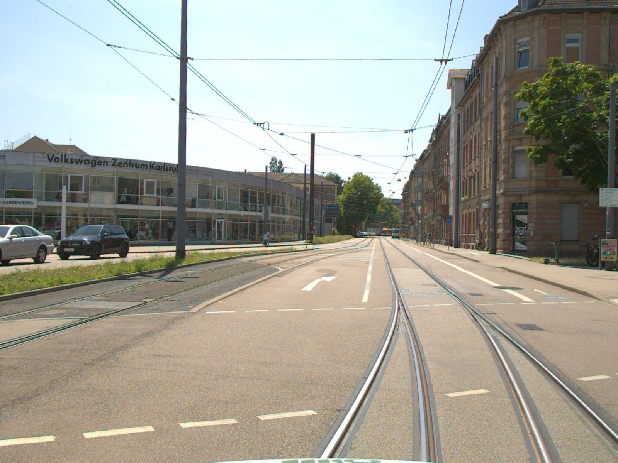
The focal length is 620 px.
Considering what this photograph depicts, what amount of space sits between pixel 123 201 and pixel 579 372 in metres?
52.8

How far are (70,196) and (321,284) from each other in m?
45.1

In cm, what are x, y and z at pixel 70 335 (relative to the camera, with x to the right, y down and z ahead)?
(-334, 139, 867)

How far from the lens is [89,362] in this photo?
6.84 m

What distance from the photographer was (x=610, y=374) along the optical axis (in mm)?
7248

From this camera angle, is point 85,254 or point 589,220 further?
point 589,220

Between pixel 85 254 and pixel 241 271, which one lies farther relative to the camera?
pixel 85 254

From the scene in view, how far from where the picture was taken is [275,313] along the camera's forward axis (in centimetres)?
1154

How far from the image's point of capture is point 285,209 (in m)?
79.6

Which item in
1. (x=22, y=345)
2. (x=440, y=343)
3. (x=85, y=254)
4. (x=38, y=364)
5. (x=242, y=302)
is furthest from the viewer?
(x=85, y=254)

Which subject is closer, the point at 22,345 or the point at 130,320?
the point at 22,345

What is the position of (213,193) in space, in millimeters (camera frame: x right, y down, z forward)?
(-9560, -3659, 62272)

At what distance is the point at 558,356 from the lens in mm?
8290

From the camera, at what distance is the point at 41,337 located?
8615 mm

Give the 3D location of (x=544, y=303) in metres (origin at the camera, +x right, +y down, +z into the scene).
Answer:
(5.78, 1.68, 15.42)

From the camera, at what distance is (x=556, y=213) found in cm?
4103

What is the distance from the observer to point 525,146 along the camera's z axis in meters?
41.9

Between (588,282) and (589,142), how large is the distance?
15213 mm

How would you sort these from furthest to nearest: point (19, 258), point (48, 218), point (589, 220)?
point (48, 218) > point (589, 220) > point (19, 258)

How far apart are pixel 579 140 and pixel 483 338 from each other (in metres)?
28.0

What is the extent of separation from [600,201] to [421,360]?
840 inches

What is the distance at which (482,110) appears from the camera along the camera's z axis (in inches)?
2059

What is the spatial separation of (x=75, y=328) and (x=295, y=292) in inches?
266
